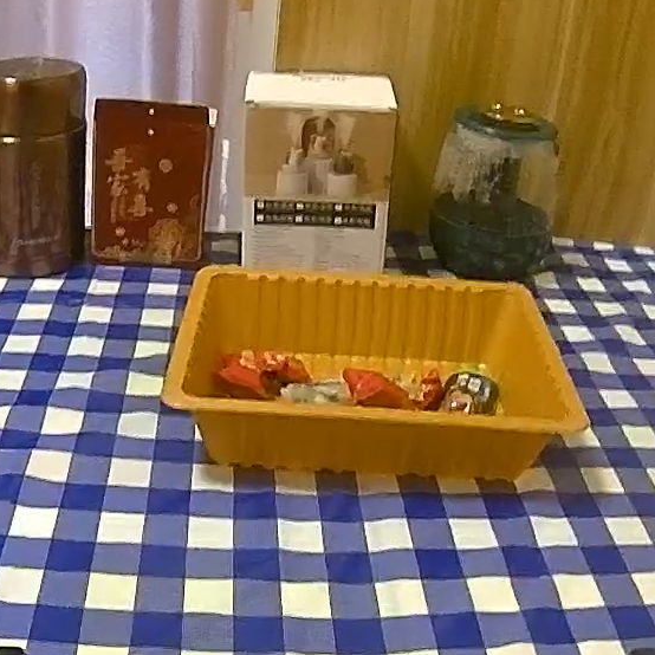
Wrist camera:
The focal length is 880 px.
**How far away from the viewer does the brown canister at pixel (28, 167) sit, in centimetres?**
Approx. 74.8 cm.

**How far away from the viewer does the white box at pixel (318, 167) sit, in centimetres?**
Approx. 76.4 cm.

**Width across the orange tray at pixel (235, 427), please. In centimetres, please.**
Approx. 27.8 cm.

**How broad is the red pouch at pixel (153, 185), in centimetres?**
Approx. 10.9 cm.

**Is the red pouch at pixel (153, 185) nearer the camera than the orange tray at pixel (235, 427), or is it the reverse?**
The orange tray.

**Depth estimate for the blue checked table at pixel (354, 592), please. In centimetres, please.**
Approx. 50.9 cm.

